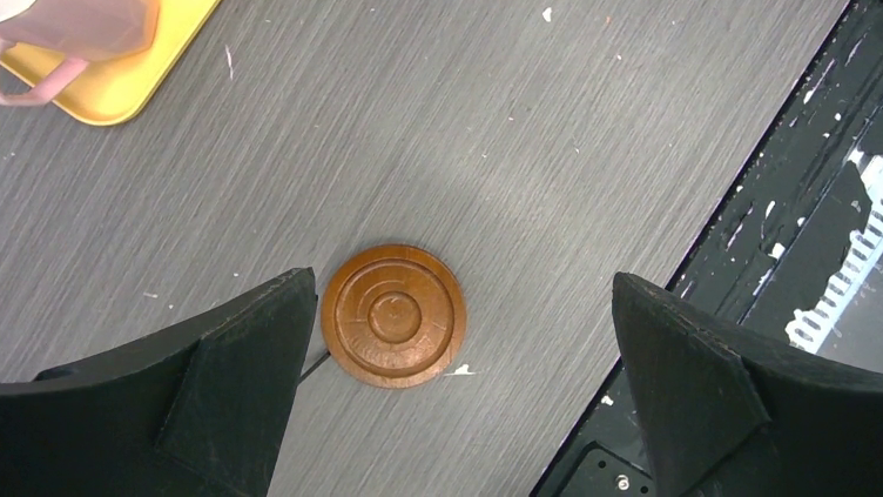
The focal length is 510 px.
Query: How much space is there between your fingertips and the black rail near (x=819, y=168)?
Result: Approx. 37.4 centimeters
